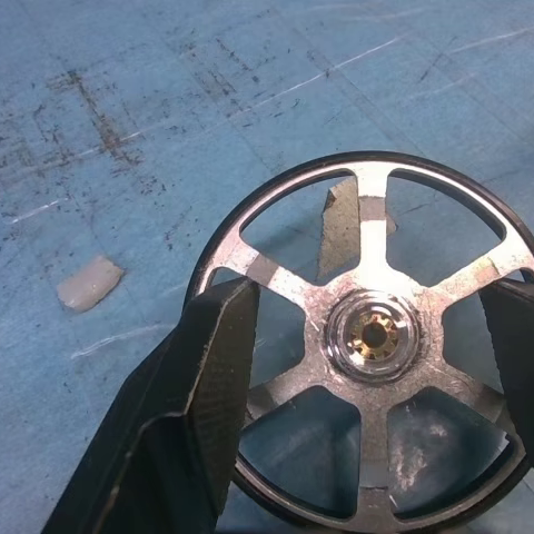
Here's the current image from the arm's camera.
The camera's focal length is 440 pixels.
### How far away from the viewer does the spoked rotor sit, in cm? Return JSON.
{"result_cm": 9.7}

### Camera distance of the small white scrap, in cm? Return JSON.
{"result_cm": 12.7}

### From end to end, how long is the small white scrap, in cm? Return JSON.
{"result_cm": 1.8}

